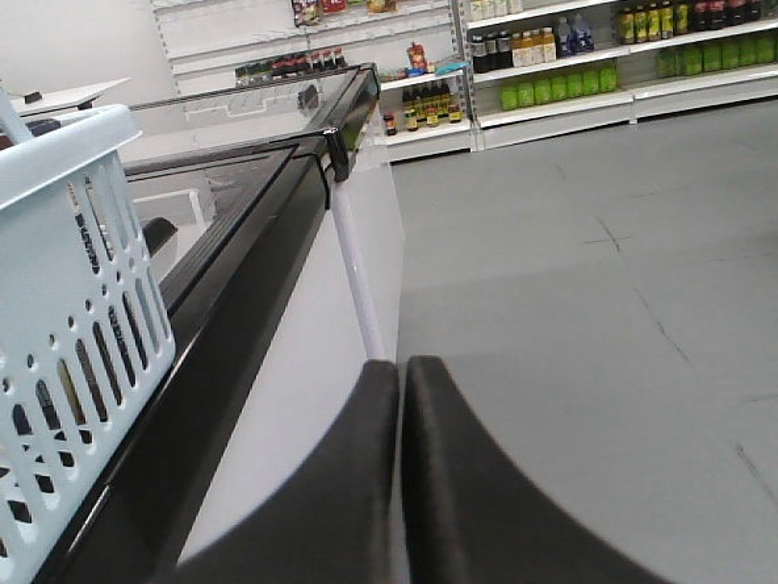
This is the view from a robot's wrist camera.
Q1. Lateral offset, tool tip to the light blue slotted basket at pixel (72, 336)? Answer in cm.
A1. 13.8 cm to the left.

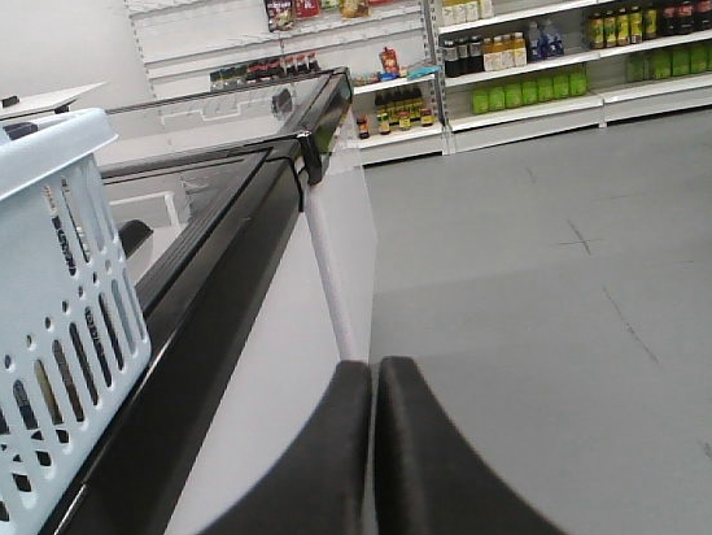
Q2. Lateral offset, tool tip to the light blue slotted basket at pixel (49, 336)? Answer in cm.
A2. 13.8 cm to the left.

